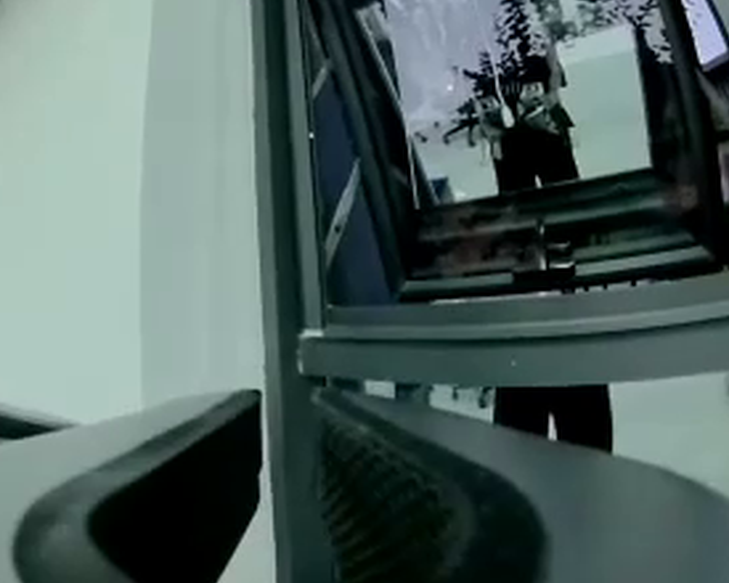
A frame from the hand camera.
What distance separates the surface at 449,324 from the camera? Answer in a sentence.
The estimated depth of the surface at 449,324 from the camera is 0.57 m.
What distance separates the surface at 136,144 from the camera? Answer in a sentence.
The estimated depth of the surface at 136,144 from the camera is 0.43 m.
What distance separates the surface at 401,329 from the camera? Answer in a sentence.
The estimated depth of the surface at 401,329 from the camera is 0.60 m.
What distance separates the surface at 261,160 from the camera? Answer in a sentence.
The estimated depth of the surface at 261,160 from the camera is 0.64 m.
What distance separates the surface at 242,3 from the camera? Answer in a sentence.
The estimated depth of the surface at 242,3 from the camera is 0.61 m.
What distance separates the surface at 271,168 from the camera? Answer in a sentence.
The estimated depth of the surface at 271,168 from the camera is 0.63 m.
